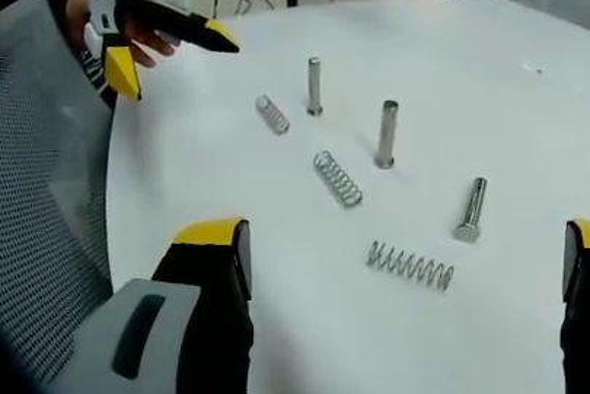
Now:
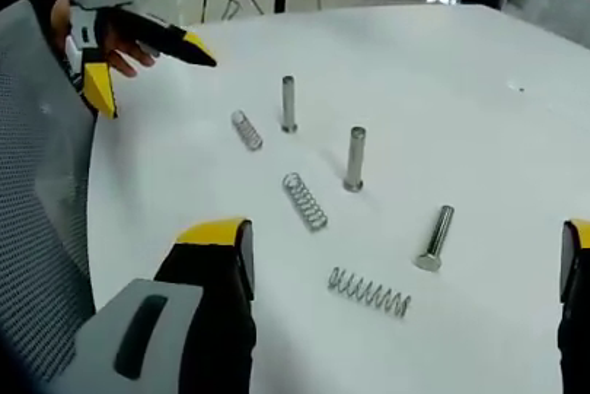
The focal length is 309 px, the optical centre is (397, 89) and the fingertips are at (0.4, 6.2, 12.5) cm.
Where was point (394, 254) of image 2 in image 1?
[431, 226]
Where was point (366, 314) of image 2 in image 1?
[405, 289]
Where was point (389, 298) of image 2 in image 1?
[432, 270]
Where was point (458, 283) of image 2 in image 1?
[496, 253]
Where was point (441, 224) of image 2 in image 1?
[475, 195]
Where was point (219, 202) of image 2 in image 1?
[245, 188]
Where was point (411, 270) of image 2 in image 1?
[449, 242]
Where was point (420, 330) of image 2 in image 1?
[463, 302]
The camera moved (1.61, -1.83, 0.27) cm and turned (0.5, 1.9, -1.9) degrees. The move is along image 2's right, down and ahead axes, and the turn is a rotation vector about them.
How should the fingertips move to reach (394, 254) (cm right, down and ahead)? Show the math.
Match in image 1: (431, 226)
Lens distortion: too large to triangulate
Depth by eye ≈ 19.8 cm
Right of the camera ≈ -0.2 cm
Down from the camera ≈ 11.7 cm
Offset = (right, down, depth) − fingertips = (-0.2, 11.7, 19.8) − (0.4, 6.2, 12.5) = (-0.6, 5.5, 7.3) cm
If I closed now, would that point be between the fingertips? no
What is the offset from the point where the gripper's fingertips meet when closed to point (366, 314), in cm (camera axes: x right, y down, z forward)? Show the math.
Match in image 1: (405, 289)
Lens distortion: too large to triangulate
Depth by eye ≈ 15.3 cm
Right of the camera ≈ -1.9 cm
Down from the camera ≈ 13.9 cm
Offset = (right, down, depth) − fingertips = (-1.9, 13.9, 15.3) − (0.4, 6.2, 12.5) = (-2.3, 7.7, 2.8) cm
If I closed now, would that point be between the fingertips? no
